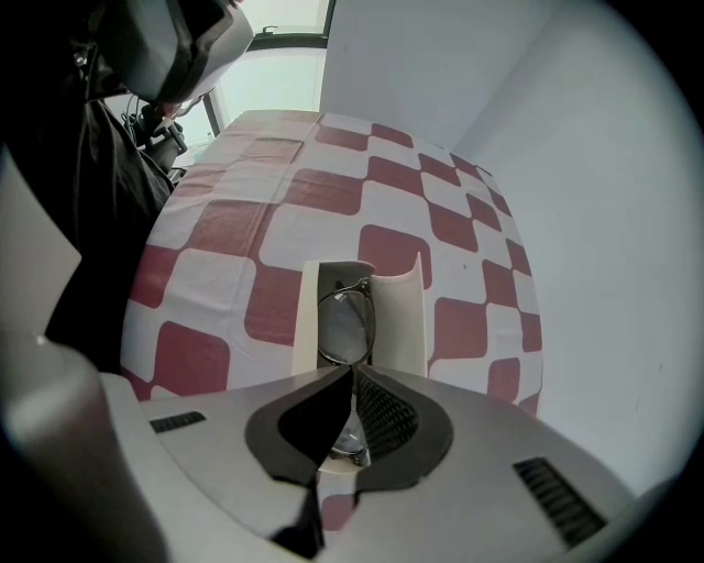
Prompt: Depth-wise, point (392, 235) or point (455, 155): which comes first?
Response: point (392, 235)

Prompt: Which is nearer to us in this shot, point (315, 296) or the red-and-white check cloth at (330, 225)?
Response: point (315, 296)

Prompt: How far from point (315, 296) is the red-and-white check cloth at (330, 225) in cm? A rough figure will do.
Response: 8

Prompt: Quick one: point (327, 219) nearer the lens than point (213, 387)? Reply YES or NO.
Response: NO

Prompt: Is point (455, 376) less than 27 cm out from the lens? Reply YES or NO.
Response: YES

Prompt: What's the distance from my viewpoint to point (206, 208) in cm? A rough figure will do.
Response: 14

